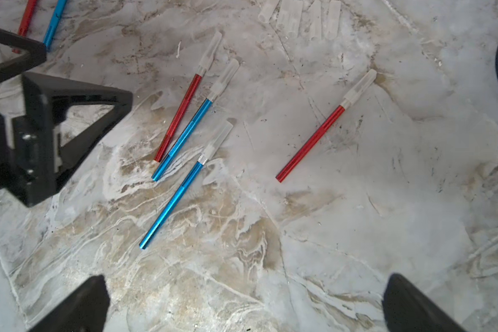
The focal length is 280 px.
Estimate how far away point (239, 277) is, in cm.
26.9
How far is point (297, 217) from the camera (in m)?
0.275
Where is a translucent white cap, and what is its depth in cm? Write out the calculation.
Location: (366, 80)
Opposite edges: (342, 106), (375, 70)
Size in the image = √((375 - 342)² + (106 - 70)²) = 49 px
Actual size ≈ 4.8 cm
Depth = focal length × actual size / size in the image = 280 × 4.8 / 49 = 27.4 cm
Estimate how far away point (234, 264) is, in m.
0.271
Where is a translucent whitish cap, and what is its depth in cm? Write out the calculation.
Location: (220, 86)
Opposite edges: (209, 99), (237, 60)
Size in the image = √((237 - 209)² + (99 - 60)²) = 48 px
Actual size ≈ 5.0 cm
Depth = focal length × actual size / size in the image = 280 × 5.0 / 48 = 29.2 cm
